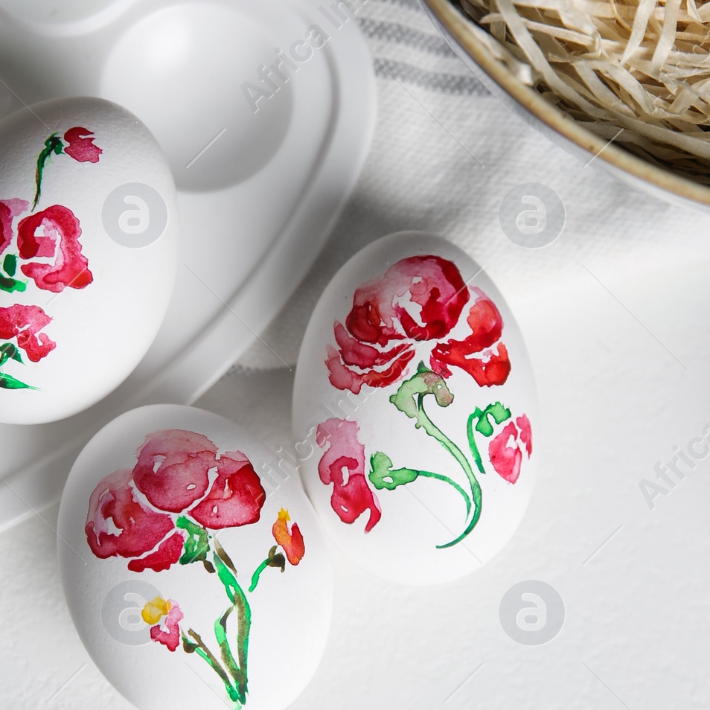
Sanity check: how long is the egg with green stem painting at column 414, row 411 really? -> 5.4cm
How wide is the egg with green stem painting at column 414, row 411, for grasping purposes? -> 3.8cm
